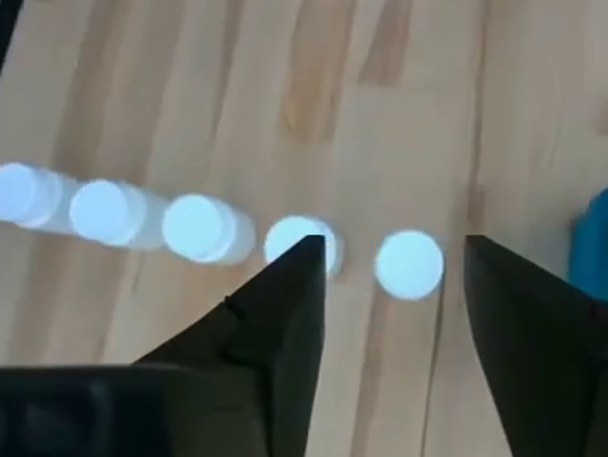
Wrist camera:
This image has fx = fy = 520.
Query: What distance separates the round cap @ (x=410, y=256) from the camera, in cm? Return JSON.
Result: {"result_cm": 28.8}
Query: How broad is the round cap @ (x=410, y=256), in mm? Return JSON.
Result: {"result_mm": 37}
